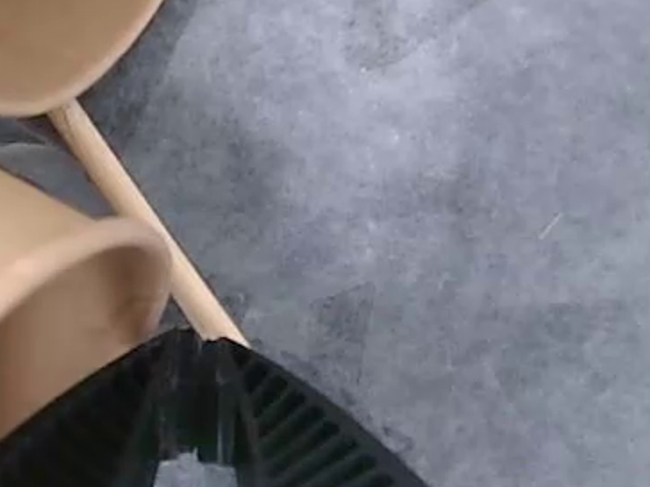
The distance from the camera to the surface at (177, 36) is 14 cm.
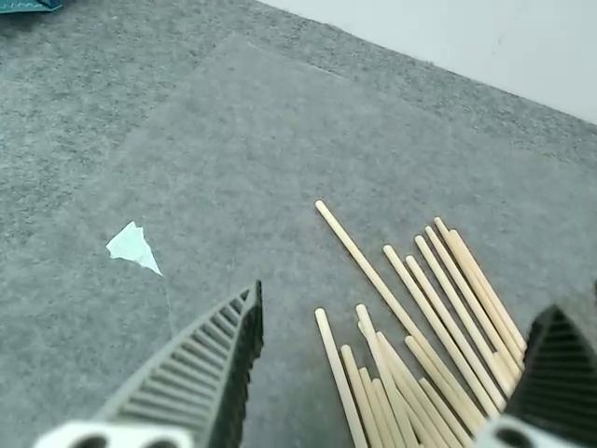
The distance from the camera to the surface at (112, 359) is 20 cm.
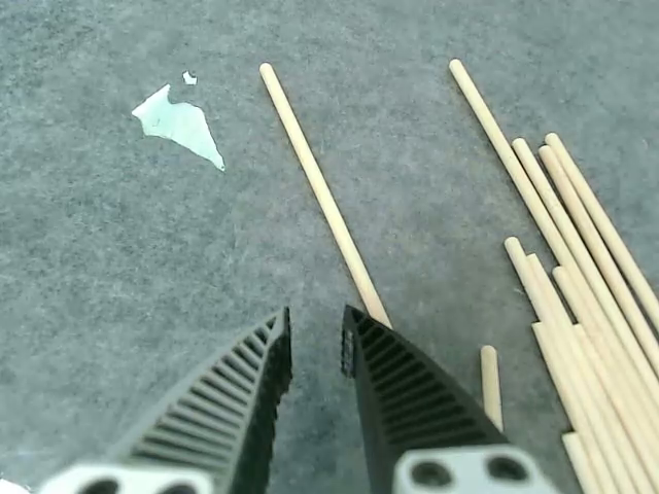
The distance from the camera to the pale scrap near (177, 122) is 19 cm.
